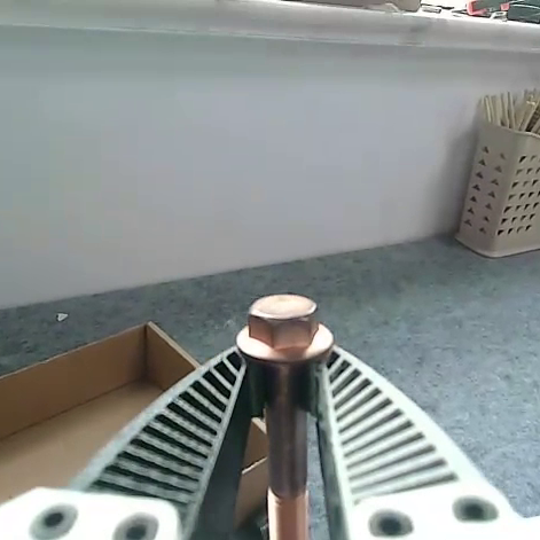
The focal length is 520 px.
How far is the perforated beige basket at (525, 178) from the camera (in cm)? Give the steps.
Real span ≈ 15.6 cm
Edges: (512, 253), (538, 136)
Span in the image = sqrt((538 - 512)^2 + (253 - 136)^2) = 120 px
Depth = focal length * real span / span in the image = 520 * 15.6 / 120 = 67.6 cm
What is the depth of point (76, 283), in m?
0.492
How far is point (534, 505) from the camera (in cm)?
33.7
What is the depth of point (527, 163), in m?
0.627
